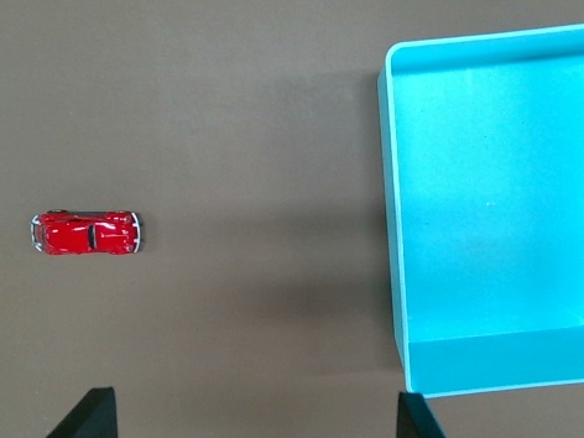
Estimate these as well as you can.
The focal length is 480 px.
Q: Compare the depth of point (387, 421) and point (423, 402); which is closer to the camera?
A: Weighing point (387, 421) against point (423, 402) for camera distance, the nearer is point (423, 402).
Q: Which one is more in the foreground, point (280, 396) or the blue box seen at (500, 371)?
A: Comparing how far point (280, 396) and the blue box seen at (500, 371) are from the camera, the nearer is the blue box seen at (500, 371).
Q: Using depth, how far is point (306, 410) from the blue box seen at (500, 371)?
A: The estimated distance from the blue box seen at (500, 371) to point (306, 410) is 8.7 inches.
